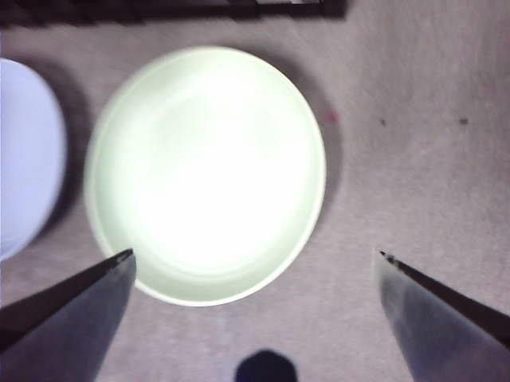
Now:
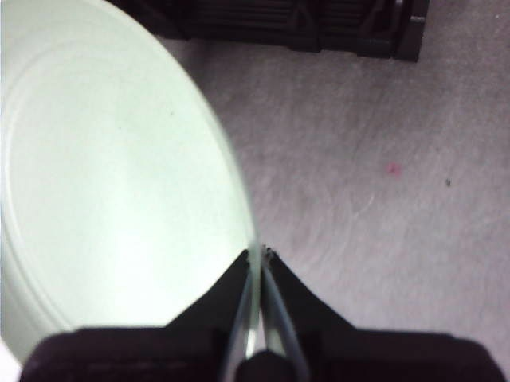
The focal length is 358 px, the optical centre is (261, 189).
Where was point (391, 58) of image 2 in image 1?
[321, 17]
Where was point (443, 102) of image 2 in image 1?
[370, 50]
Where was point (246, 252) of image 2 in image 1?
on the gripper
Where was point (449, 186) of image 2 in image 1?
[384, 126]
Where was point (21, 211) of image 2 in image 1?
out of view
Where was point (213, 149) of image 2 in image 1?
moved
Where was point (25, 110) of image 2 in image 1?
out of view
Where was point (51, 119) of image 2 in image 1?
out of view
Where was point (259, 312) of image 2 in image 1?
on the gripper
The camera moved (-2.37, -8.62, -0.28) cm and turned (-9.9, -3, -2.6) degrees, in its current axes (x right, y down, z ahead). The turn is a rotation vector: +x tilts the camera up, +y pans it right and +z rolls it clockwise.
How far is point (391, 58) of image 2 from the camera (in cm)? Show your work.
In image 1: (321, 17)
Lens distortion: small
Corrected for the turn = (321, 17) rotated by (9.9, 3, 2.6) degrees = (358, -66)
Parallax in y = -66 - 58 = -124 px
Pixels from centre = -66 - 189 = -255 px
Depth = (focal length · move down - pixels from centre · move ahead) / parallax = (358 · (-8.62) - (-255) · (-0.28)) / (-124) = (-3085.96 - 71.4) / (-124) = -3157.36 / (-124) = 25.5 cm
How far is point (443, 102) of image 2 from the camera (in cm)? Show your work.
In image 1: (370, 50)
Lens distortion: small
Corrected for the turn = (370, 50) rotated by (9.9, 3, 2.6) degrees = (410, -24)
Parallax in y = -24 - 102 = -126 px
Pixels from centre = -24 - 189 = -213 px
Depth = (focal length · move down - pixels from centre · move ahead) / parallax = (358 · (-8.62) - (-213) · (-0.28)) / (-126) = (-3085.96 - 59.64) / (-126) = -3145.6 / (-126) = 25.0 cm
